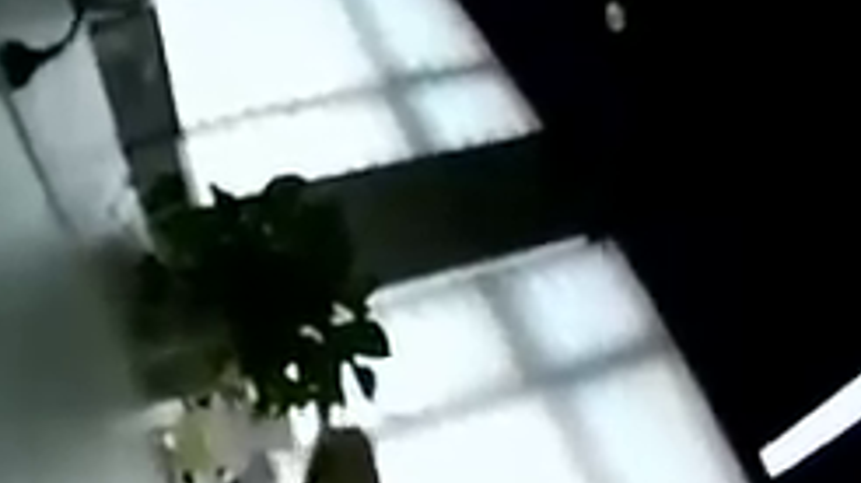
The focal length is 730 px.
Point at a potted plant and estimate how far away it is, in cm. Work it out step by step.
Pixel: (250, 285)
Endpoints: (266, 187), (266, 414)
Span in the image = 414 − 187 = 227 px
True span ≈ 35.6 cm
Distance from the camera = focal length × true span / span in the image = 730 × 35.6 / 227 = 114.5 cm
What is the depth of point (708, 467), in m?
2.771
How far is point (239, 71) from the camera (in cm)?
366.4
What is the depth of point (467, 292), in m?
3.098
